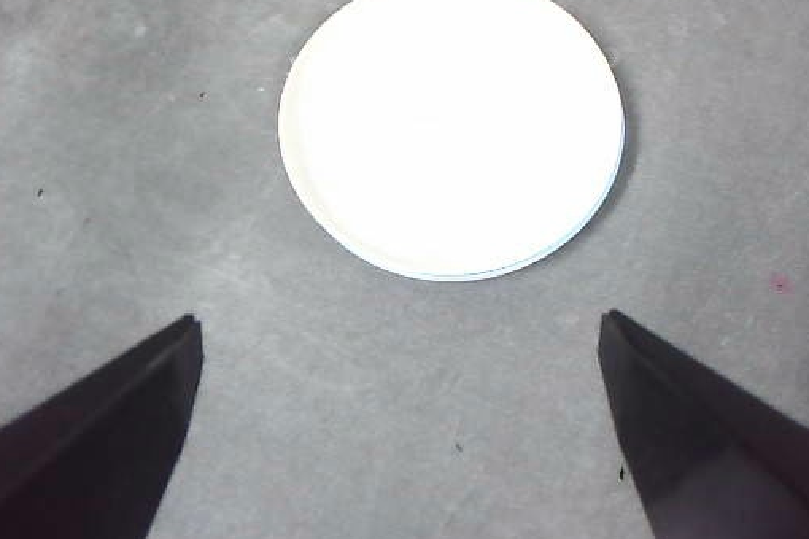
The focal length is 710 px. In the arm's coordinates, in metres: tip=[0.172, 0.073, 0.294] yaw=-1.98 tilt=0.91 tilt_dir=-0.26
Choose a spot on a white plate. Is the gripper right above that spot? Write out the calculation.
White plate: pixel (453, 118)
Spot straight below the gripper: (498, 500)
Error right in the image ≈ -0.014 m
Error up in the image ≈ 0.219 m
Image right, in the arm's axes = (cos(yaw), sin(yaw)) = (cos(-1.98), sin(-1.98)) = (-0.398, -0.917)
Image up, in the arm's axes = (-sin(yaw), cos(yaw)) = (0.917, -0.398)
Move = error right × image right + error up × image up = -0.014 × (-0.398, -0.917) + 0.219 × (0.917, -0.398) = (0.206, -0.074) m
New position = tip + move = (0.172, 0.073) + (0.206, -0.074) = (0.378, -0.001) m
Length of the move = √(0.206² + (-0.074)²) = 0.219 m
Lined up (within 0.02 m)? 0.219 ≥ 0.02, so no
